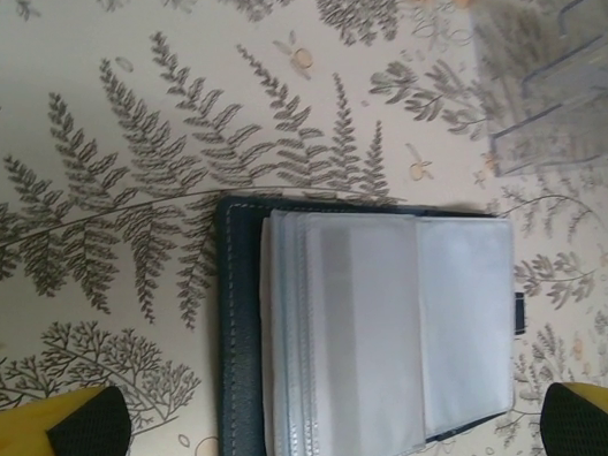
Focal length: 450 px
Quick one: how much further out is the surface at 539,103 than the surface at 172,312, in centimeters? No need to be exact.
From the camera, the surface at 539,103 is more distant than the surface at 172,312 by 13 cm.
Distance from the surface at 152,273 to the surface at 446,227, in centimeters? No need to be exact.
In the real scene, the surface at 446,227 and the surface at 152,273 are separated by 13 cm, point to point.
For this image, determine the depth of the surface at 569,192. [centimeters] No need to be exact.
The scene depth at the surface at 569,192 is 30 cm.
